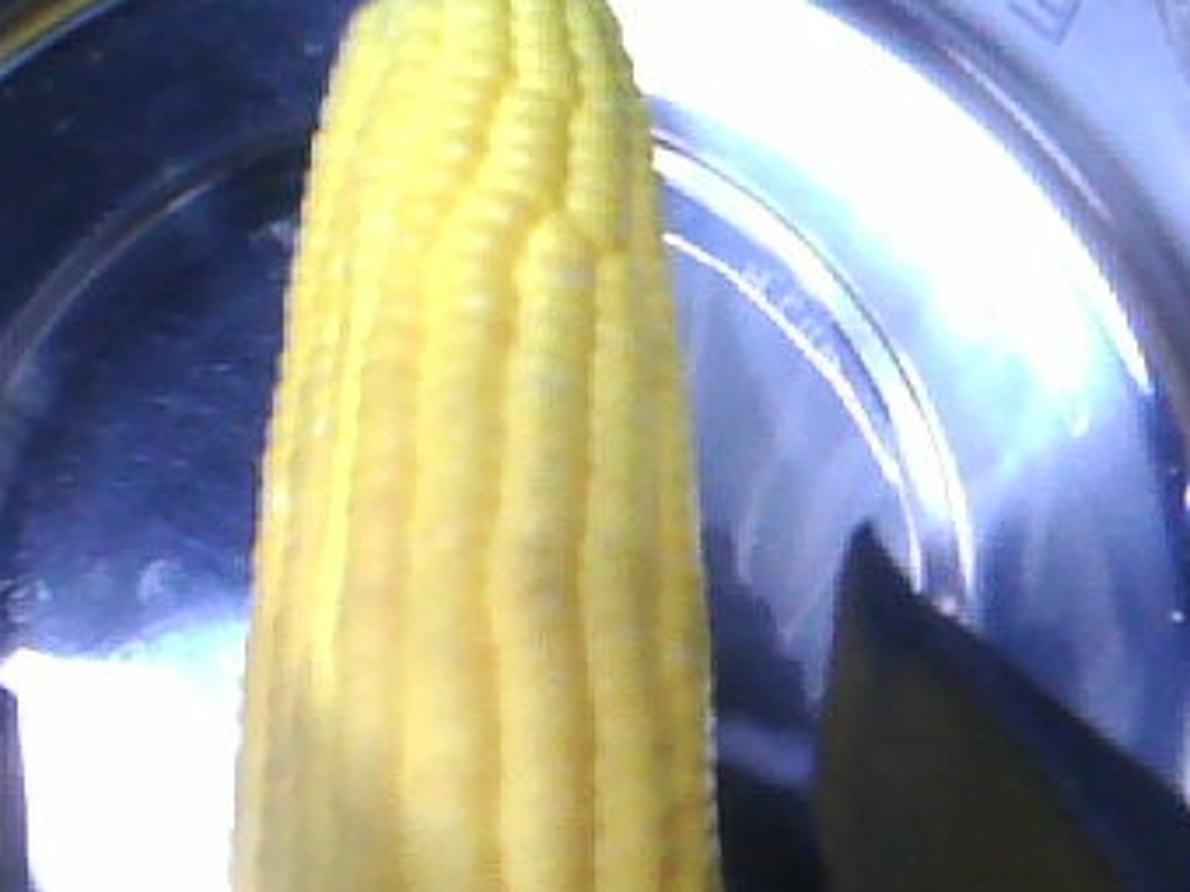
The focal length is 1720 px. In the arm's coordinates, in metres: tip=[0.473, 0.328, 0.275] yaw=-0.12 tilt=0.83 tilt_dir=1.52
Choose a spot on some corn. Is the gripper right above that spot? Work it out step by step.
Corn: pixel (477, 876)
Going straight down, the gripper lands at: (447, 792)
Gap right in the image ≈ 0.002 m
Gap up in the image ≈ -0.007 m
Image right, in the arm's axes = (cos(yaw), sin(yaw)) = (cos(-0.12), sin(-0.12)) = (0.993, -0.120)
Image up, in the arm's axes = (-sin(yaw), cos(yaw)) = (0.120, 0.993)
Move = gap right · image right + gap up · image up = 0.002 · (0.993, -0.120) + (-0.007) · (0.120, 0.993) = (0.001, -0.007) m
Goal = tip + move = (0.473, 0.328) + (0.001, -0.007) = (0.474, 0.321) m
Length of the move = √(0.001² + (-0.007)²) = 0.007 m
Lined up (within 0.02 m)? 0.007 < 0.02, so yes
